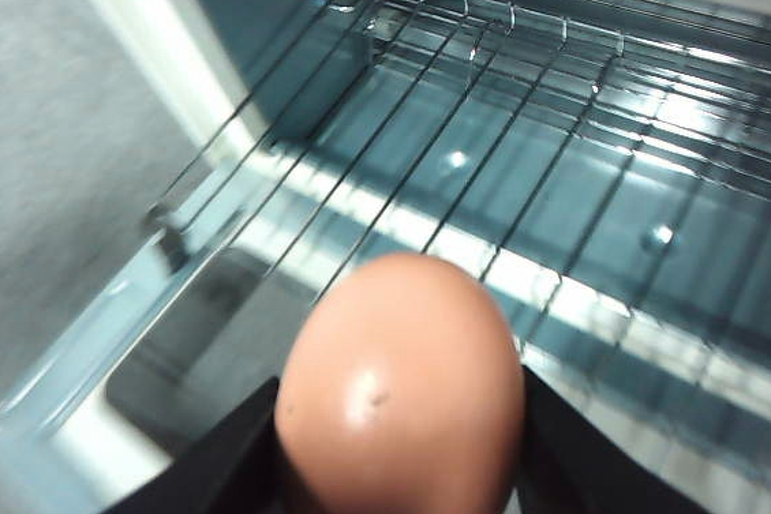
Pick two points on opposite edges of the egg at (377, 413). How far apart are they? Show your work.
Real span ~ 3.8 cm
Edges: (276, 413), (523, 413)
Span in pixels = 523 - 276 = 247 px
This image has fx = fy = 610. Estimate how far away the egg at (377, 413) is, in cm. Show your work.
Depth = focal length * real span / span in pixels = 610 * 3.8 / 247 = 9.4 cm
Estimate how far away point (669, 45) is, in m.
0.31
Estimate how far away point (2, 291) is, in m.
0.35
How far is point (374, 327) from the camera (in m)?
0.09
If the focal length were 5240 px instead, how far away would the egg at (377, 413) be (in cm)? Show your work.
Depth = focal length * real span / span in pixels = 5240 * 3.8 / 247 = 80.6 cm
